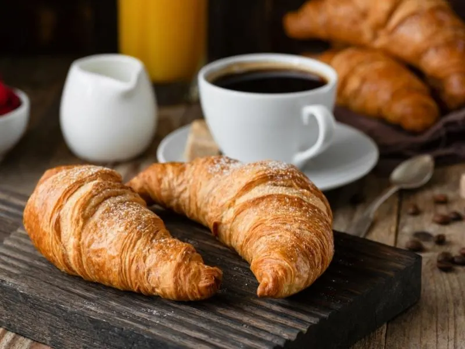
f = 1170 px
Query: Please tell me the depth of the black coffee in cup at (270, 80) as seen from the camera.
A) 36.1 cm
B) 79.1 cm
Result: B
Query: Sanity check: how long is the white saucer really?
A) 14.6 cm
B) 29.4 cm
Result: A
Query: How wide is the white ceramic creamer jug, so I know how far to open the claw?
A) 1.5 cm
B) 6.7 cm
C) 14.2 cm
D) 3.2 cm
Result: B
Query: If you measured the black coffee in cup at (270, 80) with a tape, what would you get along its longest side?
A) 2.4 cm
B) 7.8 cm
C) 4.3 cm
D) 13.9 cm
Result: B
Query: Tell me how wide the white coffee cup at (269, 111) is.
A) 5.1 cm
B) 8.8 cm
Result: B
